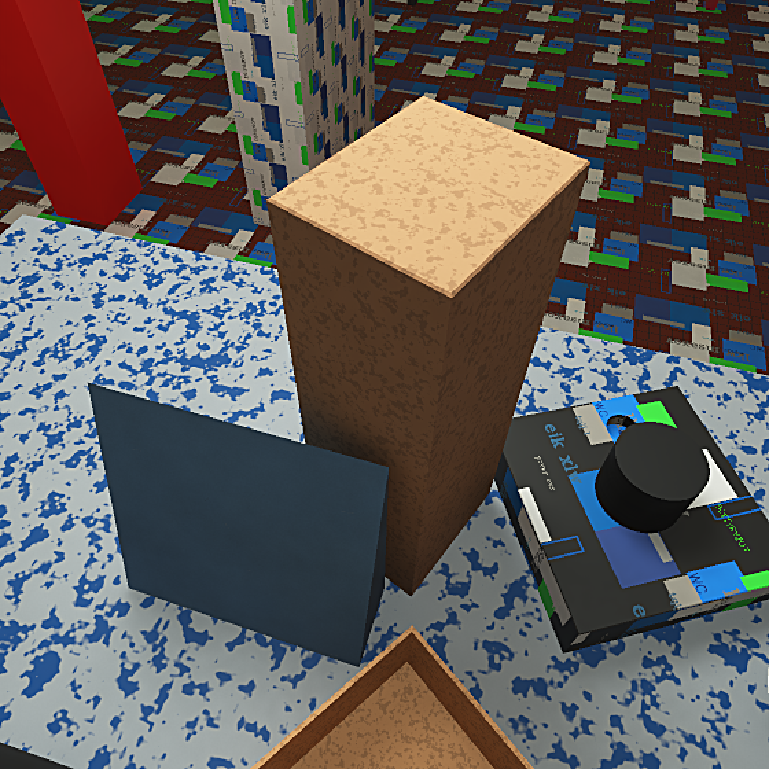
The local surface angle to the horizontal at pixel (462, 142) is 0 degrees.
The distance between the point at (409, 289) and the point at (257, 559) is 180 millimeters.
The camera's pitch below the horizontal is 52 degrees.
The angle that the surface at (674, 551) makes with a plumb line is 90 degrees.
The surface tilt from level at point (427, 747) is 0 degrees.
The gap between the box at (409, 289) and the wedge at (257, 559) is 5 millimeters.
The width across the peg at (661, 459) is 47 millimeters.
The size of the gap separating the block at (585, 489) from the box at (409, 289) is 6 millimeters.
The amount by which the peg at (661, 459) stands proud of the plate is 37 millimeters.
